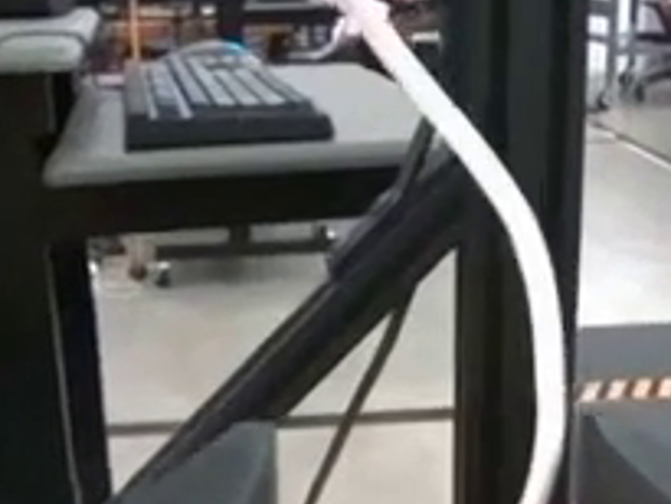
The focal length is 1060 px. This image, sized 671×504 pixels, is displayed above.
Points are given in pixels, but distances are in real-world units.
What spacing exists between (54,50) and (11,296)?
0.184m

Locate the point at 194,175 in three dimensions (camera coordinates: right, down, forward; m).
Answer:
(-0.102, -0.055, 0.772)

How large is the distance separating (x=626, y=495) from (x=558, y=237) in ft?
0.887

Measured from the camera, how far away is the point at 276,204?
2.581 ft

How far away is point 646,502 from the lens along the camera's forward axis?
8.7cm

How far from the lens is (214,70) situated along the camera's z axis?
1017 mm

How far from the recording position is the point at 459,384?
380 millimetres

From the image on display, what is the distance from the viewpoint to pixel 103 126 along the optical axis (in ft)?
2.749

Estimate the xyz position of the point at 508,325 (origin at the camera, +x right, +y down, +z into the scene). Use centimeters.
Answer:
(5.9, 2.5, 36.1)

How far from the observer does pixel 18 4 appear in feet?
3.553

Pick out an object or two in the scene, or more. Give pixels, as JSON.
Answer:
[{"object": "cord", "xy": [531, 273]}]

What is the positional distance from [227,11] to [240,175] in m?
2.563

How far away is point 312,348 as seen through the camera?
0.369 metres

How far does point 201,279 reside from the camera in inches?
139.65

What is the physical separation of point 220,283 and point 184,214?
2.743 meters
